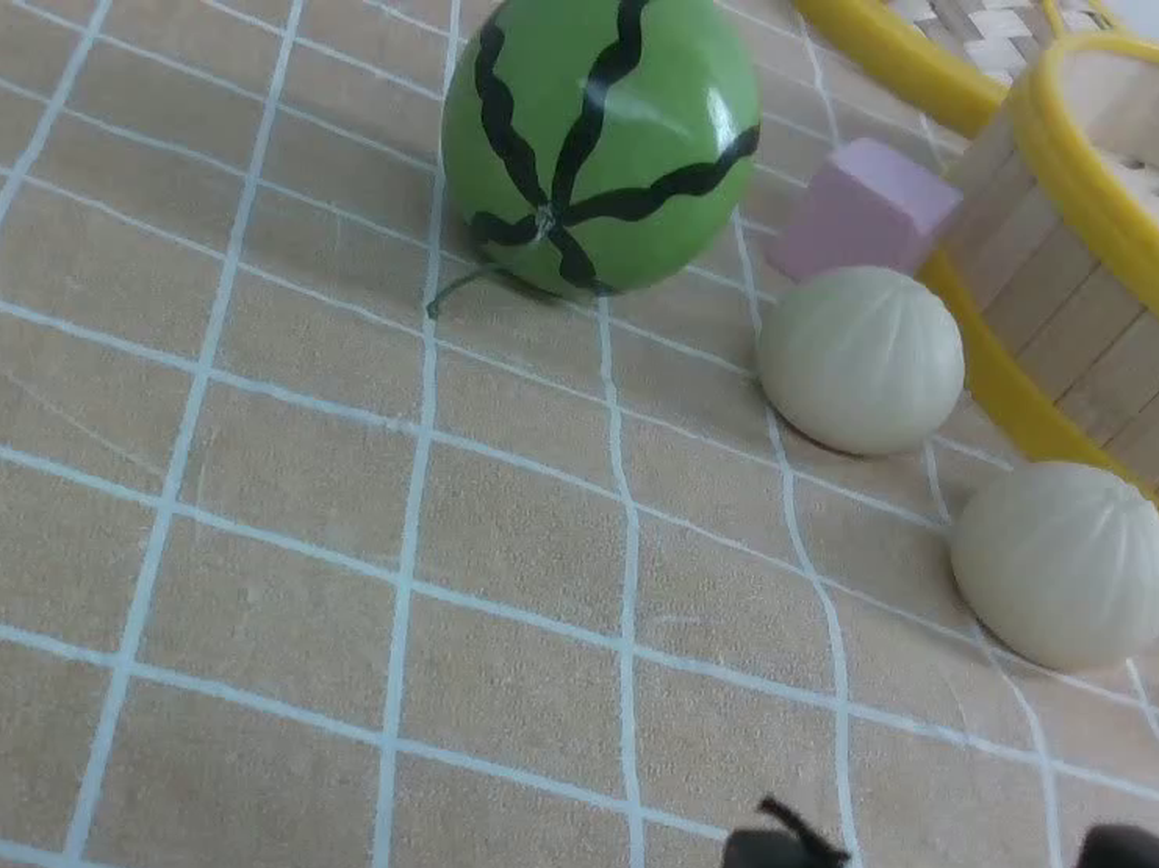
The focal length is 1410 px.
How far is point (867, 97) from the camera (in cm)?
51.8
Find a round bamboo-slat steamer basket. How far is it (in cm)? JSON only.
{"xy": [1092, 360], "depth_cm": 37.7}
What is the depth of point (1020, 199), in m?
0.393
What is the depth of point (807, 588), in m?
0.309
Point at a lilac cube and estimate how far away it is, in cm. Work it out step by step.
Location: (867, 205)
Opposite edges: (805, 191), (924, 260)
Size in the image = sqrt((924 - 805)**2 + (260 - 191)**2) = 138 px
Physical size ~ 3.7 cm
Distance = focal length * physical size / size in the image = 1410 * 3.7 / 138 = 37.8 cm
